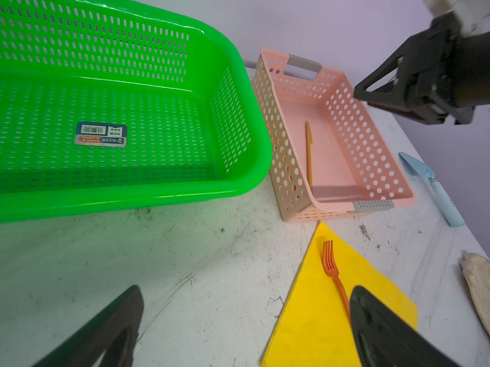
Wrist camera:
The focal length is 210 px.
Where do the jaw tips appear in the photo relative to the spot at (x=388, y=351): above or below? Above
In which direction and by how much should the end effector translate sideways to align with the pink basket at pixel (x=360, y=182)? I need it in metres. 0.224 metres right
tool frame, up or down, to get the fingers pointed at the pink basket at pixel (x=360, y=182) Down
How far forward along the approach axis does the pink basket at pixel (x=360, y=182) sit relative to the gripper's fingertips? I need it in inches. ~11.6 inches
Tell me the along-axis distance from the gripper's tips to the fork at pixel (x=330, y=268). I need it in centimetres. ~15.2 centimetres
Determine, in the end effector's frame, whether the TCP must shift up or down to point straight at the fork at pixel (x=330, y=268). Down
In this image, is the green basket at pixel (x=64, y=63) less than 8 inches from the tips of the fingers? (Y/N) N
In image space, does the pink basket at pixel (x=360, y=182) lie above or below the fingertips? Above
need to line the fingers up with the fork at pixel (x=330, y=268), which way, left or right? Right
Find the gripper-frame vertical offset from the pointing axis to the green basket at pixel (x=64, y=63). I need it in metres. 0.095 metres up
